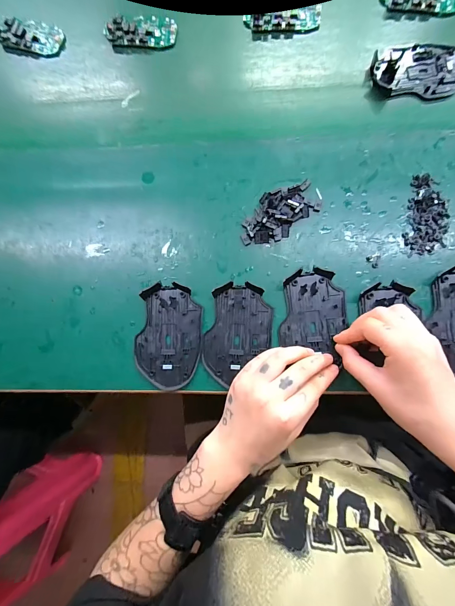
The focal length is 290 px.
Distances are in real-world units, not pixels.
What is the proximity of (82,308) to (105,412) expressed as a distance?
33.21 inches

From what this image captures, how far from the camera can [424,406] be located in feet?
0.75

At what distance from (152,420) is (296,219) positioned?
3.235 feet

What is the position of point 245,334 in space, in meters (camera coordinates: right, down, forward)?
(0.021, 0.036, 0.322)

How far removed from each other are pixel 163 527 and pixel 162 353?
0.578ft

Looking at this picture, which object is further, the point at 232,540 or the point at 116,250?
the point at 116,250

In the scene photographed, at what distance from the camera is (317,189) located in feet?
1.10

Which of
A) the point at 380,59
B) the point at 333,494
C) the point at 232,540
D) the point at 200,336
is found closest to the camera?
the point at 232,540

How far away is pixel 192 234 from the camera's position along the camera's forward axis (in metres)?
0.34

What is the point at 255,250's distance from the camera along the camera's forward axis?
334mm

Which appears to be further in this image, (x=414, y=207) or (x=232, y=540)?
(x=414, y=207)

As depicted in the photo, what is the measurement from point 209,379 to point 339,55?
0.43 m

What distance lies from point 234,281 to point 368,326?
0.476ft

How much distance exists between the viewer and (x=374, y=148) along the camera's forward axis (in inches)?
13.32

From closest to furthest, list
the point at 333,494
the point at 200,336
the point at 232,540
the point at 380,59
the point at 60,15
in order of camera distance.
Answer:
1. the point at 232,540
2. the point at 333,494
3. the point at 200,336
4. the point at 380,59
5. the point at 60,15

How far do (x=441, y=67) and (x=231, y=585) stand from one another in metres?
0.56

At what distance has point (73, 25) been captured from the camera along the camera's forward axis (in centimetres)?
40.7

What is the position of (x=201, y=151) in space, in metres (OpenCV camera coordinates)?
(-0.032, -0.186, 0.354)

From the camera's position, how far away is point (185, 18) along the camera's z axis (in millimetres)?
388

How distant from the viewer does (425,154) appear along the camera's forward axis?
0.34m

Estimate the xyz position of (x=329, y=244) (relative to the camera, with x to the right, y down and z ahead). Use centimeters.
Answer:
(11.7, -6.7, 33.0)

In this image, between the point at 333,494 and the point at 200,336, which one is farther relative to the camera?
the point at 200,336

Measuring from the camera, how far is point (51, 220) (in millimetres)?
356
